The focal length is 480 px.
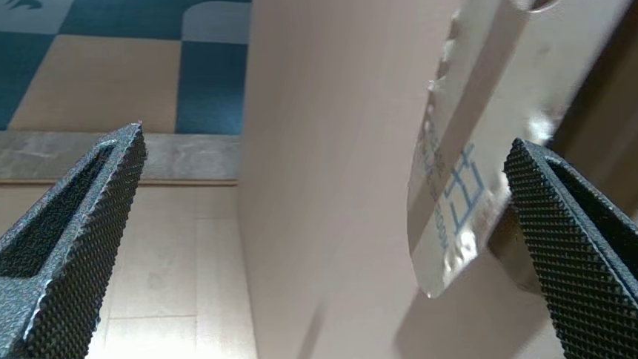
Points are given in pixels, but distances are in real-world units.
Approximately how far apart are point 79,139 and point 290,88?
3.444 ft

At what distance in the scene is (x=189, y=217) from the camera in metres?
1.298

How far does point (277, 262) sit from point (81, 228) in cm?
75.2

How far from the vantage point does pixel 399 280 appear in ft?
1.199

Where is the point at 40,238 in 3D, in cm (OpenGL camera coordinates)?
(-4.8, -1.0, -7.9)

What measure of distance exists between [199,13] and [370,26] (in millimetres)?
2019

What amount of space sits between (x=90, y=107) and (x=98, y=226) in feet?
5.539

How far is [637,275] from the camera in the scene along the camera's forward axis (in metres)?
0.089

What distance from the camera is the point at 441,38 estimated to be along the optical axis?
29.2 centimetres

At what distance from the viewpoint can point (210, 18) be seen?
2.186 meters

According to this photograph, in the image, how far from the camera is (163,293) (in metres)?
1.123

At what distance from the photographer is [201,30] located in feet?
6.851

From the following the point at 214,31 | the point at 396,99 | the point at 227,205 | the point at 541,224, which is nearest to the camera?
the point at 541,224

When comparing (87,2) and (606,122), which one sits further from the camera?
(87,2)

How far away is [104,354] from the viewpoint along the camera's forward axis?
1.000m

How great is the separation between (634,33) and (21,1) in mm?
2555

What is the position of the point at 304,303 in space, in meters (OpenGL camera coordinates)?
(-0.019, -0.166, -0.648)

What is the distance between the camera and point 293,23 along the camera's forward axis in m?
0.651

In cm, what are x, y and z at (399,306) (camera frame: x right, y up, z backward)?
(6.0, -9.5, -36.8)

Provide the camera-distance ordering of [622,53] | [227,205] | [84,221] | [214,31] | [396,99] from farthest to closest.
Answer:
[214,31] > [227,205] > [396,99] > [622,53] > [84,221]

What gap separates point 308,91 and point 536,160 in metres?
0.489

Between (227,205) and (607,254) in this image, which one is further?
(227,205)

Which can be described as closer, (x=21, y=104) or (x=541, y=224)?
(x=541, y=224)
